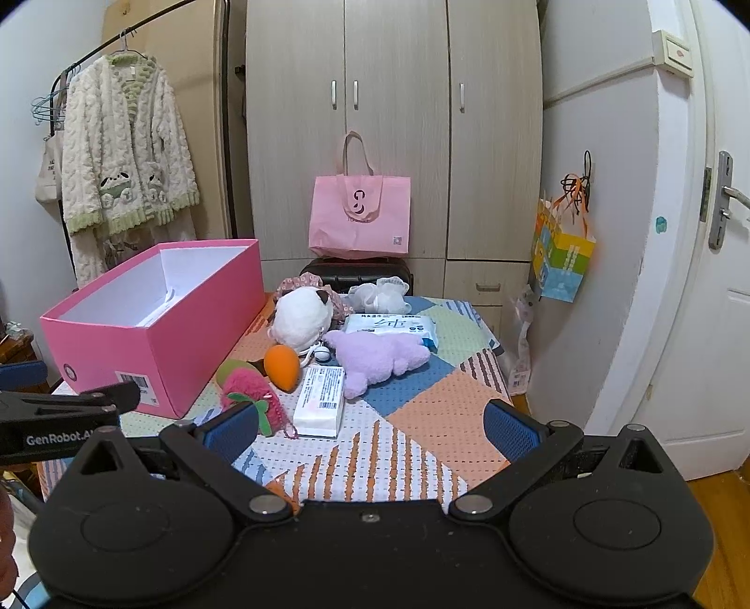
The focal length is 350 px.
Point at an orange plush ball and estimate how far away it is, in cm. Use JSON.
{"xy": [282, 366], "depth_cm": 36.7}
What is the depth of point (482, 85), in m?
0.947
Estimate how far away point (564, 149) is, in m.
0.915
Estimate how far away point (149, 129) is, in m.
0.925
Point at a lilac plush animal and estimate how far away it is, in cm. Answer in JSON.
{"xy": [375, 359], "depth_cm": 37.1}
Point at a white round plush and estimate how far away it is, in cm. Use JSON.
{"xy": [300, 319], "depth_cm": 41.0}
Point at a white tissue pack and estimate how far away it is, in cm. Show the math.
Location: (321, 401)
Edges: (298, 398), (343, 404)
Size in the image = √((343 − 298)² + (404 − 398)²) = 45 px
True size ≈ 4.5 cm
Distance = focal length × true size / size in the image = 350 × 4.5 / 45 = 35.0 cm
